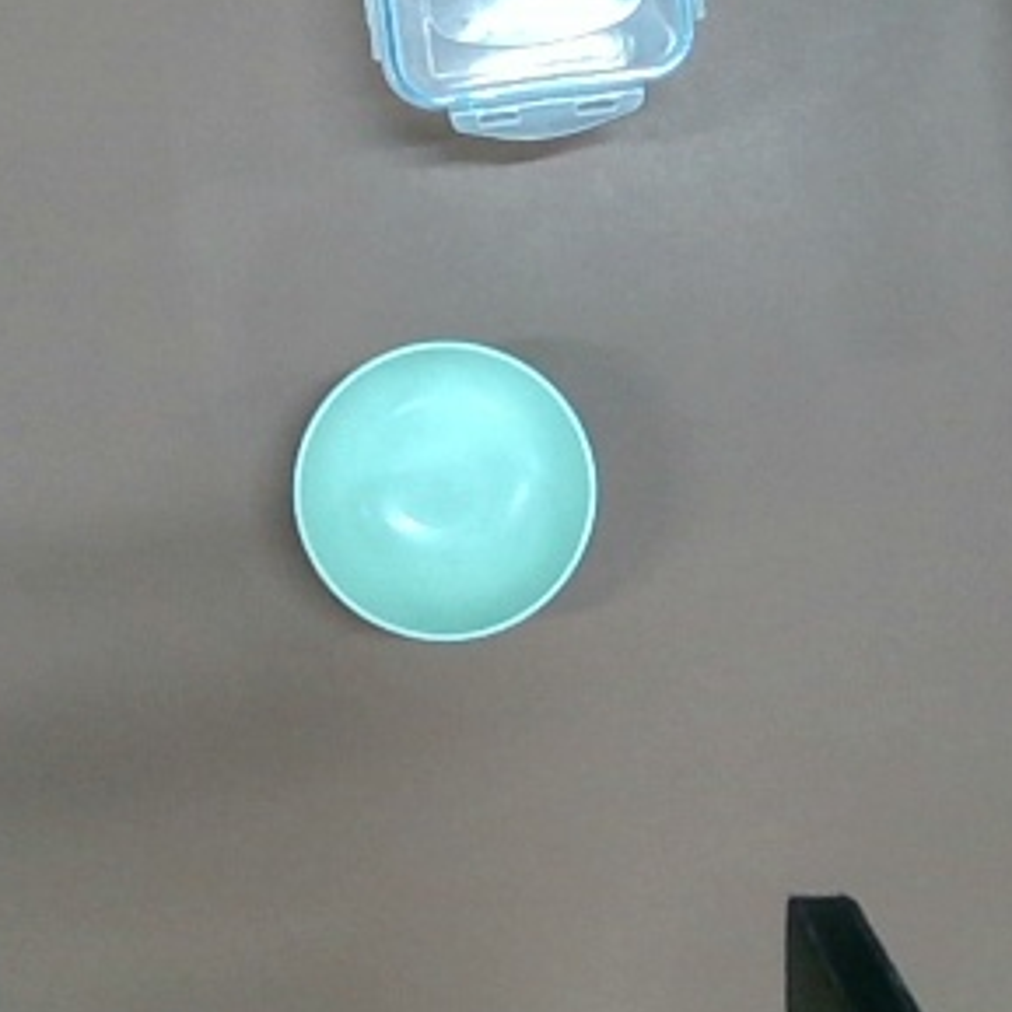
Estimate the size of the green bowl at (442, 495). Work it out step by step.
Physical size ~ 13.7 cm
Edges: (295, 491), (593, 491)
Apparent size = 593 - 295 = 298 px
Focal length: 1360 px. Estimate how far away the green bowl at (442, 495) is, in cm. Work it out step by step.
Depth = focal length * physical size / apparent size = 1360 * 13.7 / 298 = 62.5 cm
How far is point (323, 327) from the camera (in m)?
0.642
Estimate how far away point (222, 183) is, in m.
0.635
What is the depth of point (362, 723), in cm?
65.9
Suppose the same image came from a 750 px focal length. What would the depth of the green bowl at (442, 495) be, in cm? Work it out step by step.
Depth = focal length * physical size / apparent size = 750 * 13.7 / 298 = 34.5 cm
